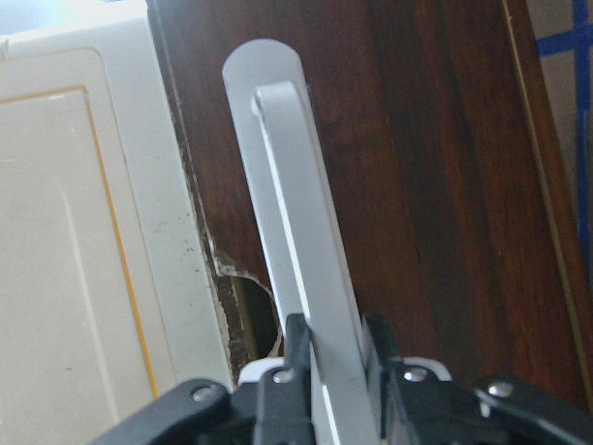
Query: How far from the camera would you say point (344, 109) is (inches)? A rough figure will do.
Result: 10
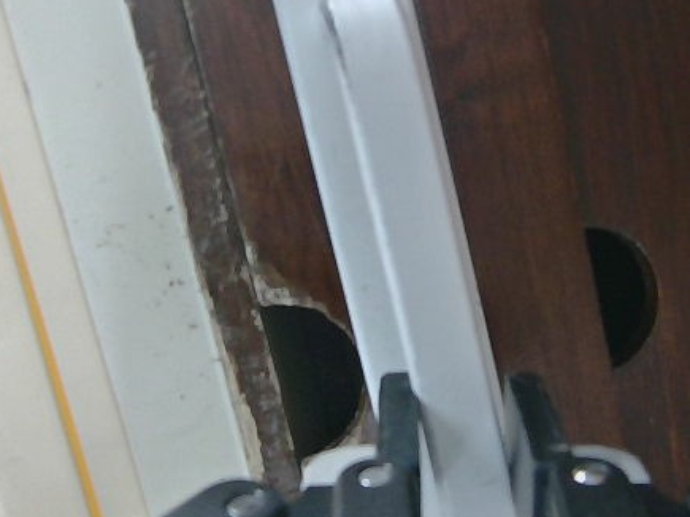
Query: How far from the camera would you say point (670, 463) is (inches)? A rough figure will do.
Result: 8
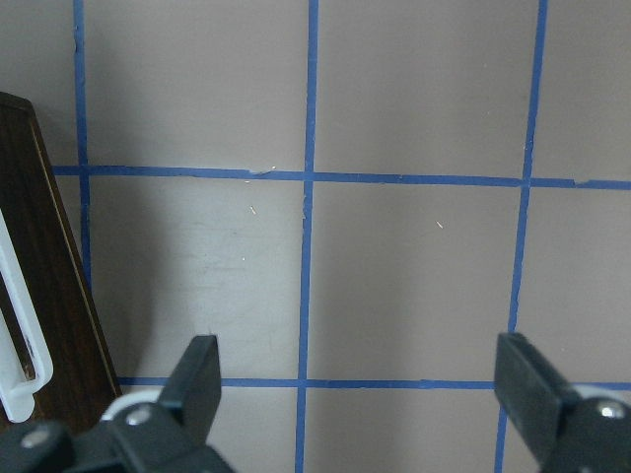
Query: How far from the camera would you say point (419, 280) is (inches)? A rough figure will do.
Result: 20
